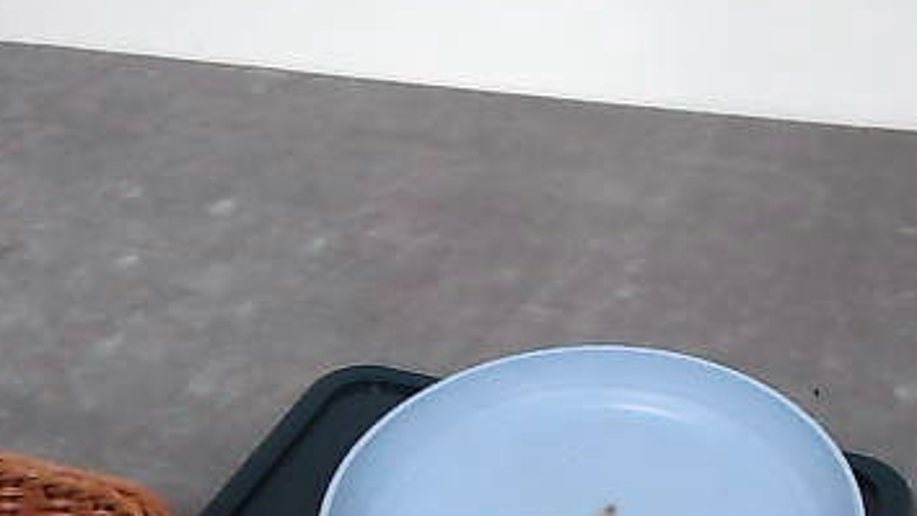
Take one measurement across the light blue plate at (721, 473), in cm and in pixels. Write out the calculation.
True size ≈ 19.8 cm
Edges: (319, 513), (861, 513)
Size in pixels = 861 − 319 = 542 px
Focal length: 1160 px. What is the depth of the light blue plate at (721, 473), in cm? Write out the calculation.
Distance = focal length × true size / size in pixels = 1160 × 19.8 / 542 = 42.4 cm
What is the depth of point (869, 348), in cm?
56.0
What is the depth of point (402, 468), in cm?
46.6
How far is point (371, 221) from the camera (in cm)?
67.8
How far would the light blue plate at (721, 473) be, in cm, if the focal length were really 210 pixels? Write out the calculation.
Distance = focal length × true size / size in pixels = 210 × 19.8 / 542 = 7.7 cm
